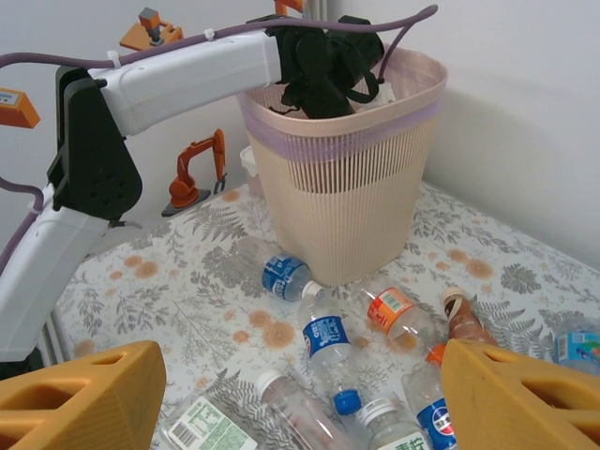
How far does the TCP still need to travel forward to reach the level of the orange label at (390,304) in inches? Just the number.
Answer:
12.9
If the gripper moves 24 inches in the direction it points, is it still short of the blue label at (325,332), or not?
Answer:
no
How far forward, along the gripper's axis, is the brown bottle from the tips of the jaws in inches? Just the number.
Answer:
11.8
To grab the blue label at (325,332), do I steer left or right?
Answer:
right
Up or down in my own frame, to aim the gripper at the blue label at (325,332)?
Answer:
down
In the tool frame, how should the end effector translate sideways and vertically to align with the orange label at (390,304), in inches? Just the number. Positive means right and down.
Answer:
[4.7, 9.5]
